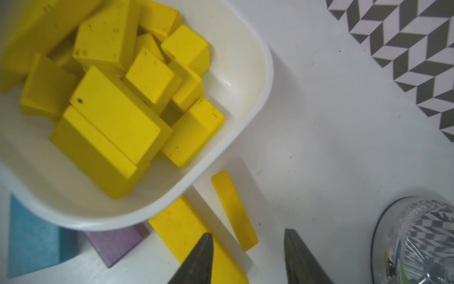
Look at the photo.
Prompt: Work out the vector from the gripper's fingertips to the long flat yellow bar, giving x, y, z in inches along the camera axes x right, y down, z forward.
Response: (-2.0, 0.4, 1.5)

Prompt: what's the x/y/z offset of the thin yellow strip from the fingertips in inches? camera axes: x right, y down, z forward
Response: (-0.3, 0.0, 1.7)

